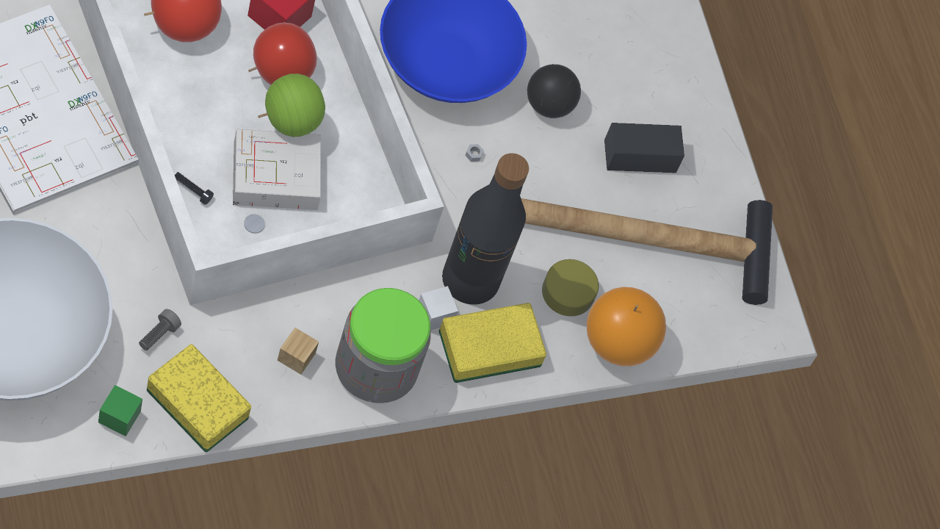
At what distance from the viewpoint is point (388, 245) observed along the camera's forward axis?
103.65 inches

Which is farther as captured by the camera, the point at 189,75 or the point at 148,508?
the point at 148,508

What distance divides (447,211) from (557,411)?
985 millimetres

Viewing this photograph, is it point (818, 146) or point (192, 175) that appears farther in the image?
point (818, 146)

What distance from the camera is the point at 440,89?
9.000ft

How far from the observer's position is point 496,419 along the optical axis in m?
3.599

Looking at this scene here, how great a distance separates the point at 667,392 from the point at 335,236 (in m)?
1.192

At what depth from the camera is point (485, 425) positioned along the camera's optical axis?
11.787 ft

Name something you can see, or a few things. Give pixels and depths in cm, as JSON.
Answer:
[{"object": "cube", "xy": [438, 306], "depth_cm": 259.8}, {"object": "bolt", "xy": [160, 329], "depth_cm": 254.7}]

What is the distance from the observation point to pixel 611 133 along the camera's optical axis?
272.2 cm

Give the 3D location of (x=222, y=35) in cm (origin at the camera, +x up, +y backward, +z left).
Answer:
(24.0, -272.9, 26.0)

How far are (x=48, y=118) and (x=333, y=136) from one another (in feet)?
0.956

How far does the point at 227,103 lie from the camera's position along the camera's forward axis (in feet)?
8.835

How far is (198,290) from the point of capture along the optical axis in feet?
8.398

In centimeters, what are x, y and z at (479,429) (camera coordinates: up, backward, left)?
(-22.7, -358.8, -1.3)

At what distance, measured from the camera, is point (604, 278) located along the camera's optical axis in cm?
267.8

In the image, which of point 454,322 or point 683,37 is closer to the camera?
point 454,322

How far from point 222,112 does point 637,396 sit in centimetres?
113.6
